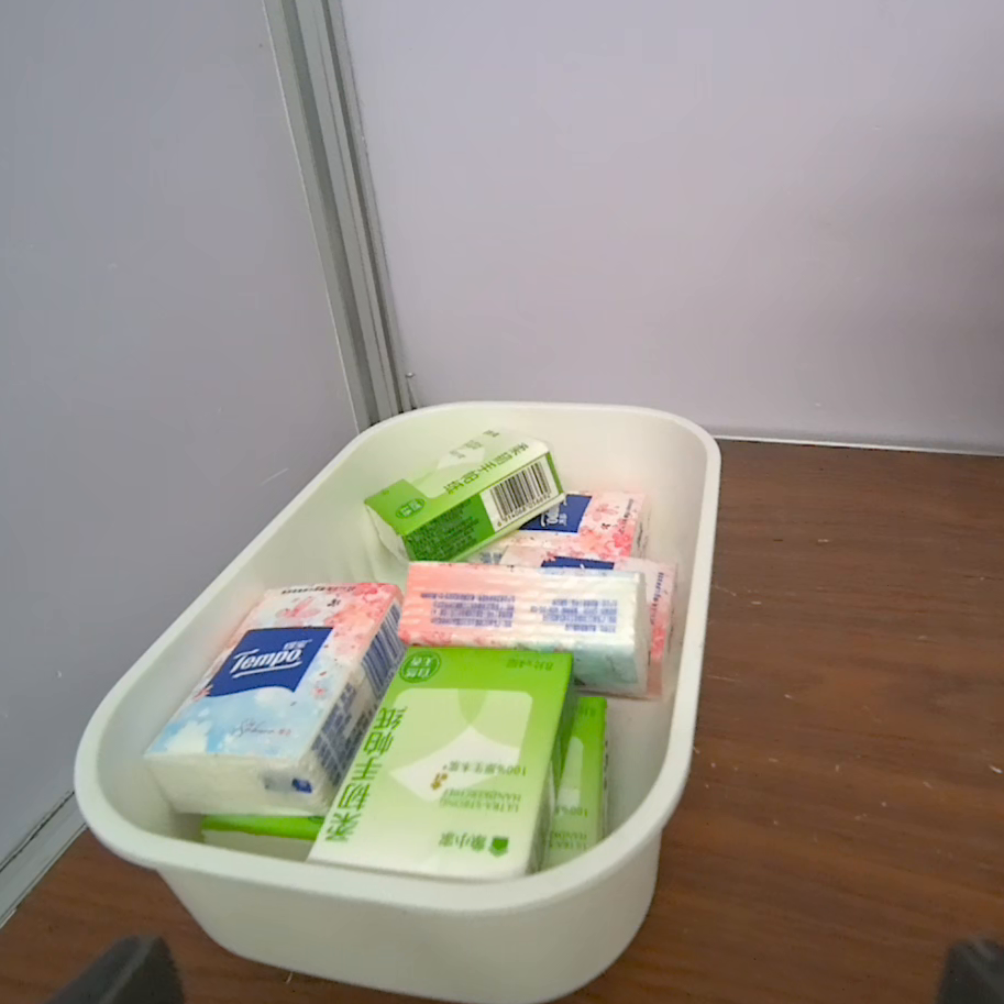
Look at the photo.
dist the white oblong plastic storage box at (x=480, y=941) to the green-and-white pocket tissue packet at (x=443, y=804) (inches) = 1.2
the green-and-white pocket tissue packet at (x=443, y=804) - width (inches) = 2.1
